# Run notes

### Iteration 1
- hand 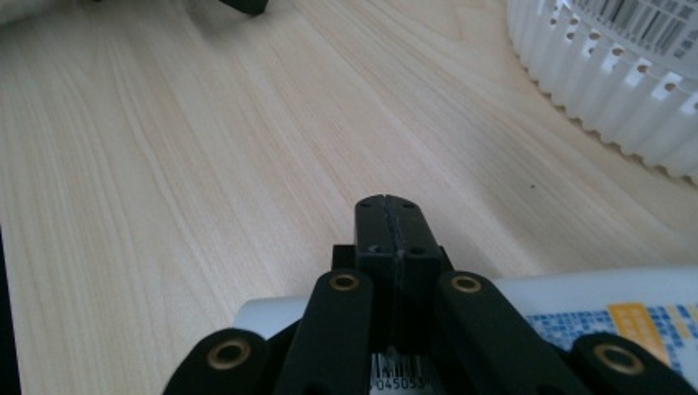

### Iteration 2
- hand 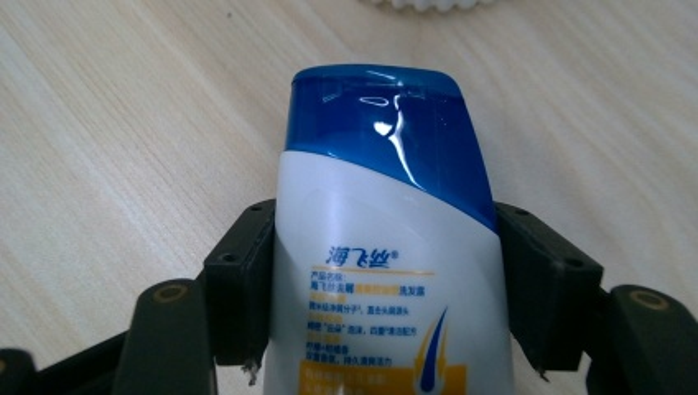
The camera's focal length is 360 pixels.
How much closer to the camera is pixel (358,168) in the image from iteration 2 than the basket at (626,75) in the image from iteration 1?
3.0 cm.

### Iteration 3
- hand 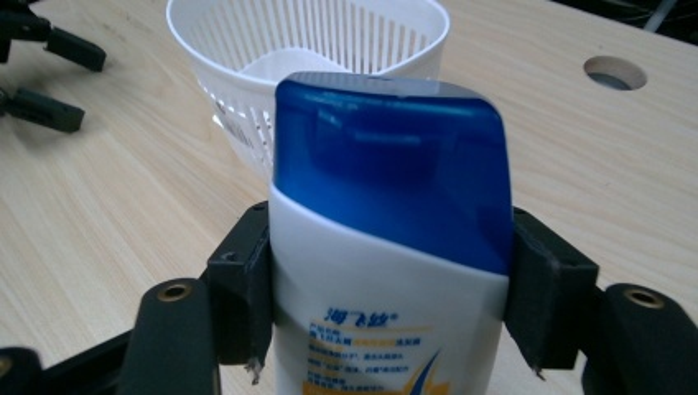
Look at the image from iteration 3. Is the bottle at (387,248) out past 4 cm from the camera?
Yes.
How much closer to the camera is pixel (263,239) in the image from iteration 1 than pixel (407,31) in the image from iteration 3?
6.4 cm.

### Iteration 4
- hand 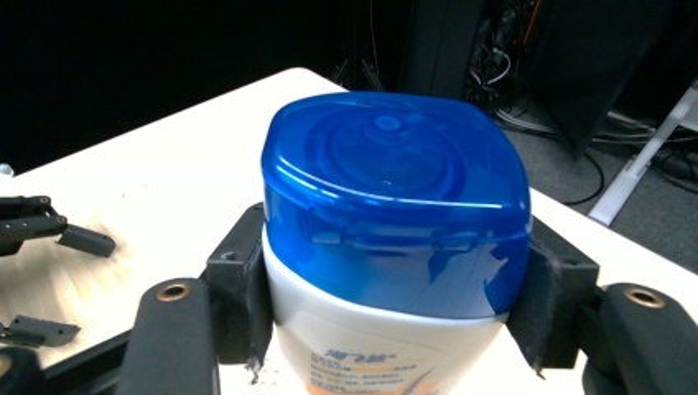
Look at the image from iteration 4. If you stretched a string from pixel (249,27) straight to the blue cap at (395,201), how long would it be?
101.4 cm.
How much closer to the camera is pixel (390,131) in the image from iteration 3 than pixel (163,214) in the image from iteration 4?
30.6 cm.
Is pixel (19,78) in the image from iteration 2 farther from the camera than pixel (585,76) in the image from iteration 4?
No.
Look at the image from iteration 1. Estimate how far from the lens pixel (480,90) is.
15.4 cm.
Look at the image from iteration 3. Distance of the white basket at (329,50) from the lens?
26.7 cm.
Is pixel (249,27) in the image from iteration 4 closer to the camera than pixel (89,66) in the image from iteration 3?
No.
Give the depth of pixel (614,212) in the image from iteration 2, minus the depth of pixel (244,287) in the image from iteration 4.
4.2 cm.
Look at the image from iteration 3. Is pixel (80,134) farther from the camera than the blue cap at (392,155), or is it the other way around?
Pixel (80,134).
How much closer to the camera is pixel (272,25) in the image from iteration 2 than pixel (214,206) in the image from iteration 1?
3.7 cm.
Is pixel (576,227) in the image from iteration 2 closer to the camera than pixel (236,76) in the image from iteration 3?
Yes.
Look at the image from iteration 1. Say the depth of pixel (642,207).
12.2 cm.
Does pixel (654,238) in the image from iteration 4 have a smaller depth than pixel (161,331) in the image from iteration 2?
No.
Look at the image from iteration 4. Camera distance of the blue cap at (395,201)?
5.8 cm.
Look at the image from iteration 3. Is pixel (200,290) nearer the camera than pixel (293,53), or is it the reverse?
Pixel (200,290).
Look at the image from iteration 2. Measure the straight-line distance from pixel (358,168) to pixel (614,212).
9.2 cm.
